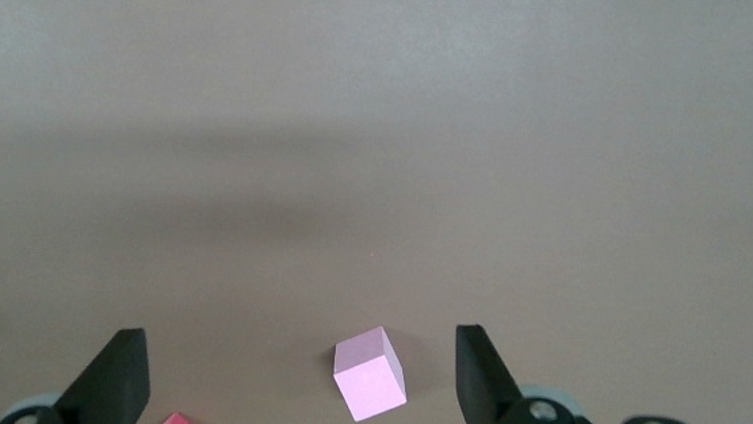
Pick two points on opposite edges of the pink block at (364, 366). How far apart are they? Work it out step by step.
Real size ≈ 8.3 cm
Opposite edges: (353, 337), (383, 411)
Size in the image = √((383 - 353)² + (411 - 337)²) = 80 px
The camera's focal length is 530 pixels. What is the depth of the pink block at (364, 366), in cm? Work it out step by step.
Distance = focal length · real size / size in the image = 530 · 8.3 / 80 = 55.0 cm
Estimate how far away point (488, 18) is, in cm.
56.0
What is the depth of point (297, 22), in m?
0.567
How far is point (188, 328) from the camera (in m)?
0.614
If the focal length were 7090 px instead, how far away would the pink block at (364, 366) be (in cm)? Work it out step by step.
Distance = focal length · real size / size in the image = 7090 · 8.3 / 80 = 735.6 cm
